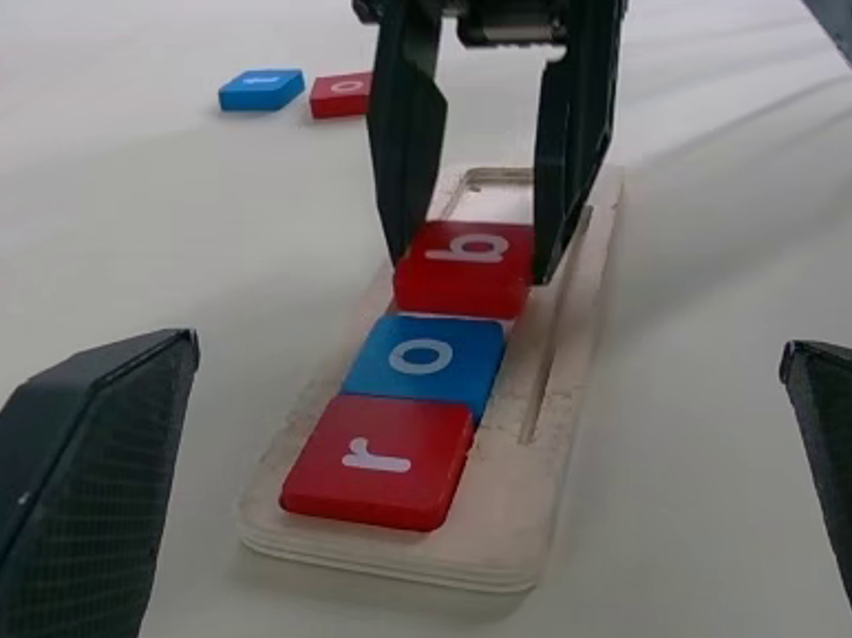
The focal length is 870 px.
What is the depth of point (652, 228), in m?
0.253
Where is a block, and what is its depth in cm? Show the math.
Position in the image: (462, 268)
Edge pixels: (399, 266), (531, 272)
Span in pixels = √((531 - 399)² + (272 - 266)²) = 132 px
Real span ≈ 3.3 cm
Depth = focal length × real span / span in pixels = 870 × 3.3 / 132 = 21.8 cm
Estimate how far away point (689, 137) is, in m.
0.314
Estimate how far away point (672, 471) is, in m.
0.173
